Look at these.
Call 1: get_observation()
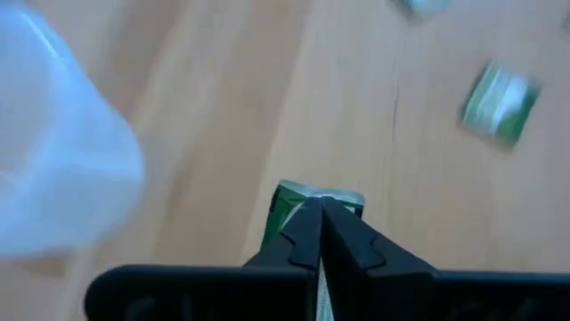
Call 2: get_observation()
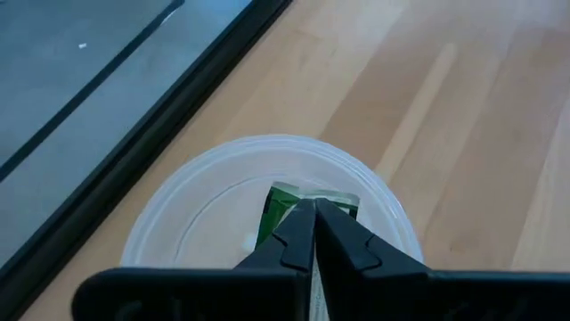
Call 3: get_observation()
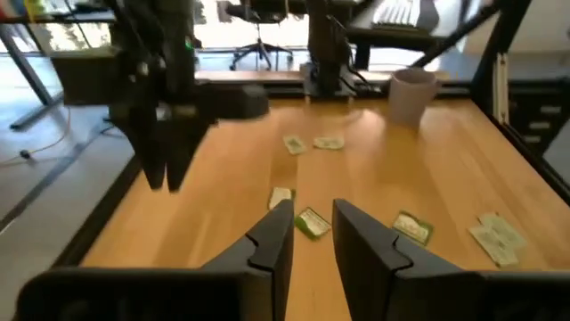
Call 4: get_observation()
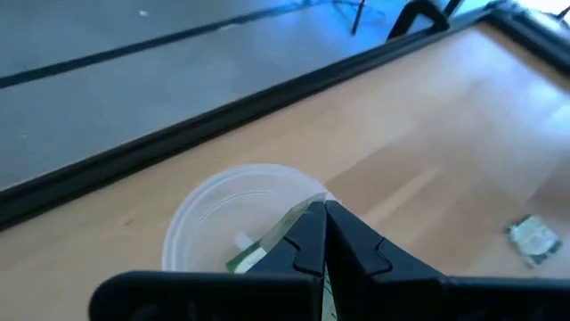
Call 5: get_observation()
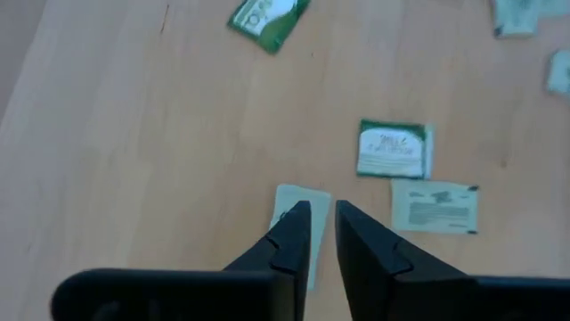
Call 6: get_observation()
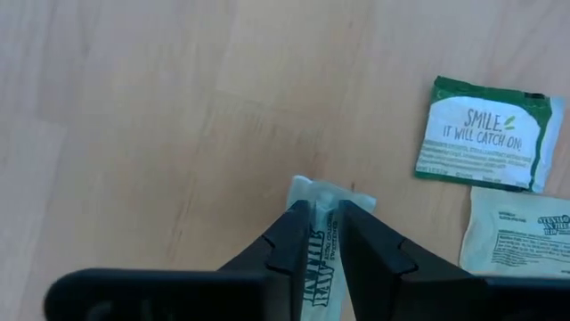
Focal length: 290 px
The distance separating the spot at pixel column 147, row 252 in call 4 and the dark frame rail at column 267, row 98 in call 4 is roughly 18.8 cm.
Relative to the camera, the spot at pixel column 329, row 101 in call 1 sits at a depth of 21.0 cm.
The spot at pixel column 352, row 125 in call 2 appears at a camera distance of 21.5 cm.
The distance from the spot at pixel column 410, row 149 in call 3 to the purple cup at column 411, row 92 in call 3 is 11.5 cm.
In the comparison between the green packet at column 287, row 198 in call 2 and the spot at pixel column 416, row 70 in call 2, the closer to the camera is the green packet at column 287, row 198 in call 2.
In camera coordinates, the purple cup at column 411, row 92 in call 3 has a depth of 57.7 cm.
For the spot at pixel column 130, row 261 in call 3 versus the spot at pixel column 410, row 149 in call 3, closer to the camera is the spot at pixel column 130, row 261 in call 3.
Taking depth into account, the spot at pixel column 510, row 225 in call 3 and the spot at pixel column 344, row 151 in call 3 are 28.4 cm apart.
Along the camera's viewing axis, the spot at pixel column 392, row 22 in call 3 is 92.9 cm out.
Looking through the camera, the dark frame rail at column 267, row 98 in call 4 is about 31.4 cm away.
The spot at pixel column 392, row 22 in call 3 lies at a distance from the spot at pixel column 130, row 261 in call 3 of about 97.4 cm.
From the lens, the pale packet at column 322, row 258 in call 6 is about 10.4 cm away.
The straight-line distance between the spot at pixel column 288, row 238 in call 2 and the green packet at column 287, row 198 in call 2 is 4.5 cm.
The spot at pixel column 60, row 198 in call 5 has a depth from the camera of 17.0 cm.
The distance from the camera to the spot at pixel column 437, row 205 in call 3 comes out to 45.0 cm.
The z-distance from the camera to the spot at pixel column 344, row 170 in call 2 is 11.4 cm.
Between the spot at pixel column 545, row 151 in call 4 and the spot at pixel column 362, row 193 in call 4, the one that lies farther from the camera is the spot at pixel column 545, row 151 in call 4.
